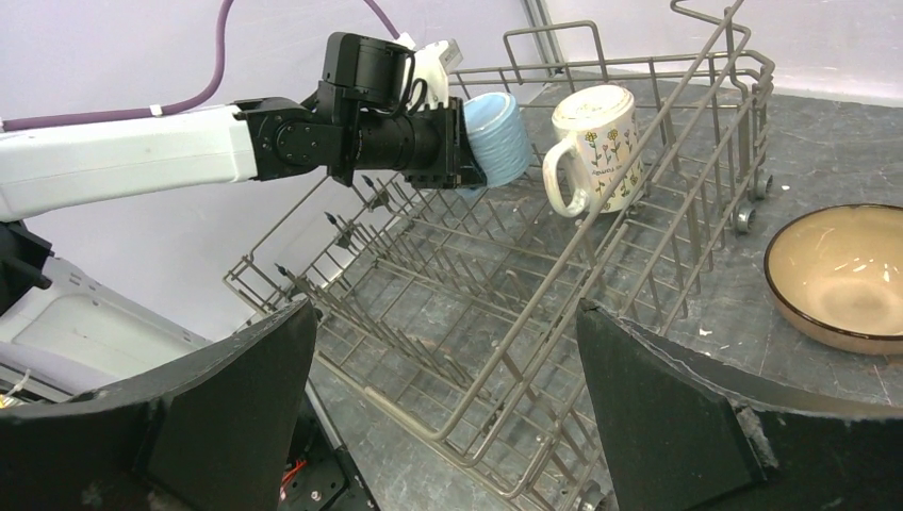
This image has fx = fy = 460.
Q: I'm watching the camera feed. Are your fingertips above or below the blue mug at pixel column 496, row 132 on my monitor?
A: below
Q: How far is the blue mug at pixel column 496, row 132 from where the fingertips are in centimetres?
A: 43.8 centimeters
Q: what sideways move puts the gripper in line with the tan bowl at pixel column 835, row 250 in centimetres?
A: 33.7 centimeters to the right
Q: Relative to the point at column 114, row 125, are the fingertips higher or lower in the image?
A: lower
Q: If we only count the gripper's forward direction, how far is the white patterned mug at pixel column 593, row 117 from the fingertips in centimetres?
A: 32.7 centimeters
